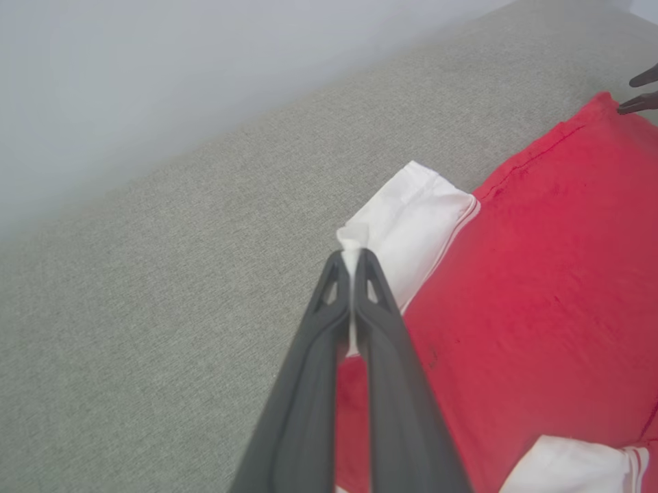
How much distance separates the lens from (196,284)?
0.922 ft

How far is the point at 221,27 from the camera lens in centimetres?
44.7

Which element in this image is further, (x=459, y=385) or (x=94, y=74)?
(x=94, y=74)

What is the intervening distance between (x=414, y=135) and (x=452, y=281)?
16.5 centimetres

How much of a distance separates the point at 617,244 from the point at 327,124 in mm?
297

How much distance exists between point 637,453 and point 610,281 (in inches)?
4.71

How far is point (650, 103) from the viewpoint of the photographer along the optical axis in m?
0.283

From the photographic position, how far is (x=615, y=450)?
0.599 feet

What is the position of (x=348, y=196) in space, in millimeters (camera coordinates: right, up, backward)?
(18, 45, -304)

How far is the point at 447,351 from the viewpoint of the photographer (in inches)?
8.97

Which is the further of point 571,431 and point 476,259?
point 476,259

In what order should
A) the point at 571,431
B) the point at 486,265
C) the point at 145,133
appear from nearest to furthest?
the point at 571,431 < the point at 486,265 < the point at 145,133

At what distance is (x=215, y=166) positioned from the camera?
0.357 metres

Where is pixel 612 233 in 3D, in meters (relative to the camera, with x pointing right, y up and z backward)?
(0.240, 0.011, -0.258)

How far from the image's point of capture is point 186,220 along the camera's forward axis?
0.318 metres

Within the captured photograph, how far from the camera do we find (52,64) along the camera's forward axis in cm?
39.2

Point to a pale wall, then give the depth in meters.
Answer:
(100, 82), 0.429 meters

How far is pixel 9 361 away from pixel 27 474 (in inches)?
3.45
